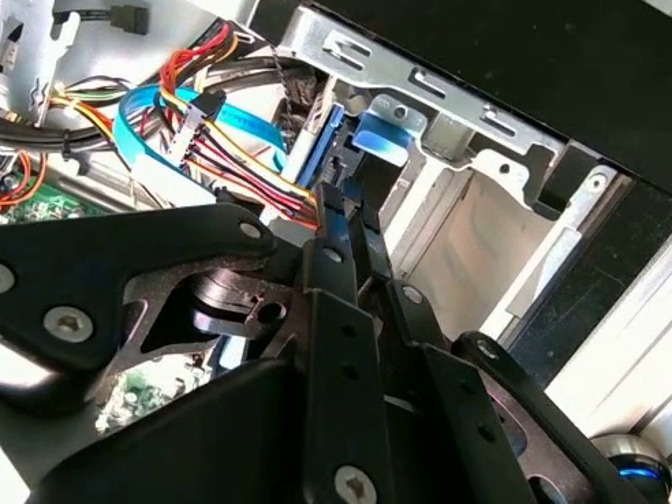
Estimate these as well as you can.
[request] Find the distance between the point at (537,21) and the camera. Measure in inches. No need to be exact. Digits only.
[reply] 5
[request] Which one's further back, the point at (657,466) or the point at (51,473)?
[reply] point at (657,466)
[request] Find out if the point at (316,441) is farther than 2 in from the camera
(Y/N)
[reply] Y
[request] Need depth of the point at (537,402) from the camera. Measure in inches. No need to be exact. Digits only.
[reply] 5
